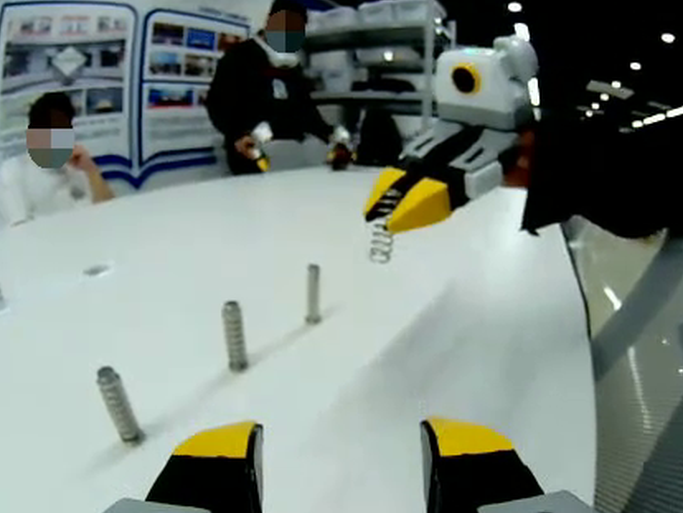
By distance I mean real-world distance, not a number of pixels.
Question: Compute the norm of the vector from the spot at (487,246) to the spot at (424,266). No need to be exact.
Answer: 187 millimeters.

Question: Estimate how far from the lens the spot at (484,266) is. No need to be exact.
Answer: 506 millimeters.

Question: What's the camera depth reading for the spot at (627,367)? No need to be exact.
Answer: 242 millimeters.

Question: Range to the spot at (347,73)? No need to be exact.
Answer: 2560 millimeters.

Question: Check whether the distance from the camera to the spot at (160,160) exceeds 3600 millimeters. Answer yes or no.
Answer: No.

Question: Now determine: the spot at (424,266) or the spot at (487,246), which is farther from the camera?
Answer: The spot at (487,246).

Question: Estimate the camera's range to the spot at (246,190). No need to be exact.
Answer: 1041 millimeters.

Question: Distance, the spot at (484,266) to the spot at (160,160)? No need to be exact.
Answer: 2281 millimeters.

